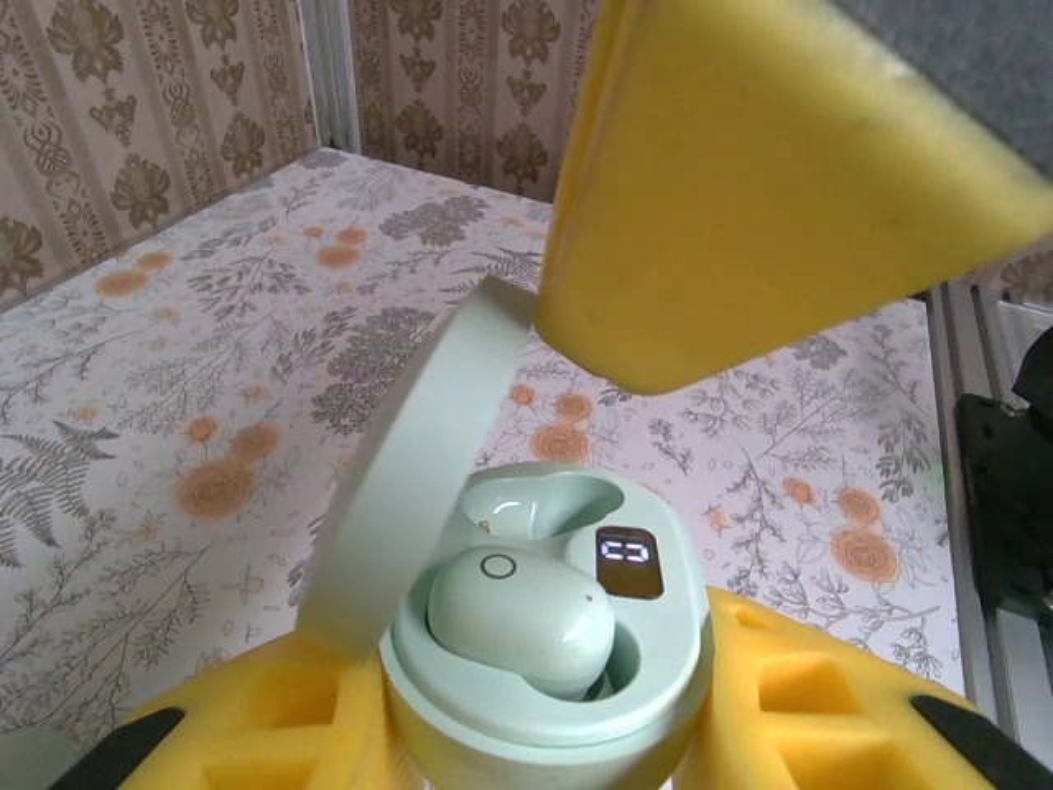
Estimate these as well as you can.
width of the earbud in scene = 1.4 centimeters.
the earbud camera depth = 7.1 centimeters.
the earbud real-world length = 2.2 centimeters.
